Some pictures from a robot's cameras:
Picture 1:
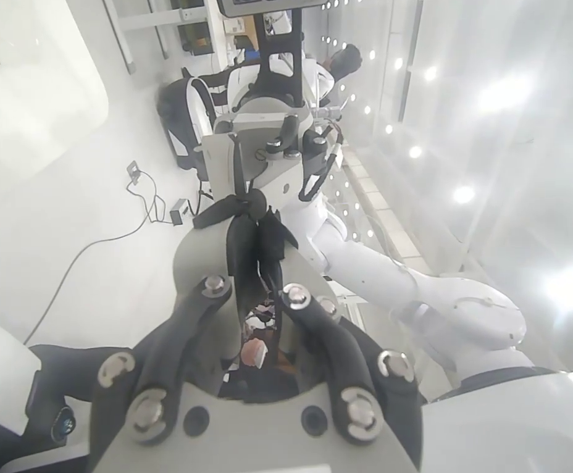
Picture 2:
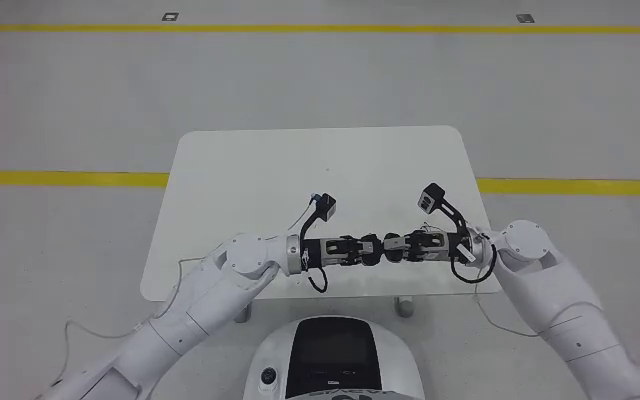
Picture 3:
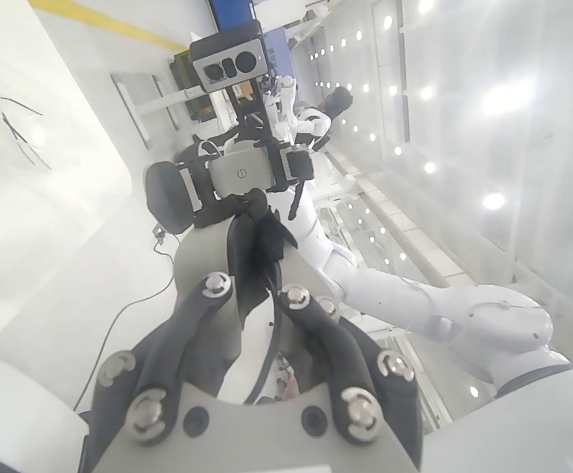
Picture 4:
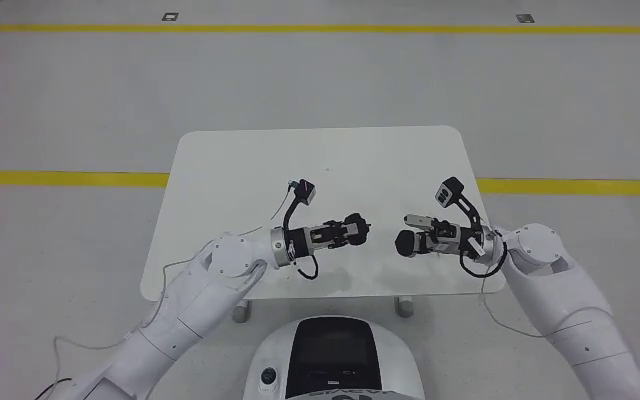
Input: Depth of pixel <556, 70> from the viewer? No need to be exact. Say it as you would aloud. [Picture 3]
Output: Three hundred nine centimetres.
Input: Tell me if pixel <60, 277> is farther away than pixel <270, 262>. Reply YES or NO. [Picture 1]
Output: YES.
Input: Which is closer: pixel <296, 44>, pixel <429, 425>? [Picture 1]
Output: Pixel <296, 44>.
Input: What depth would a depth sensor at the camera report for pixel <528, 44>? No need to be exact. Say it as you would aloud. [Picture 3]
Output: Three hundred twenty-two centimetres.
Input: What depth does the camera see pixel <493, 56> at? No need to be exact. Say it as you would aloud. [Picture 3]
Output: Three hundred sixty-three centimetres.
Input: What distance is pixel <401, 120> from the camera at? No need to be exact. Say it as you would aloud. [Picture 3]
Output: Five hundred sixty-four centimetres.
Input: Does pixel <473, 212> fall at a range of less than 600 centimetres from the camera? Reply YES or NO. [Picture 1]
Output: YES.
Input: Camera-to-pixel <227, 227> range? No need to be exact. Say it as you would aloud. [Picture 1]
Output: Twelve centimetres.
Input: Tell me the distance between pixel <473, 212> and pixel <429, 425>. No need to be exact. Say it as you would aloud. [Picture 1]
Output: Four hundred ninety centimetres.
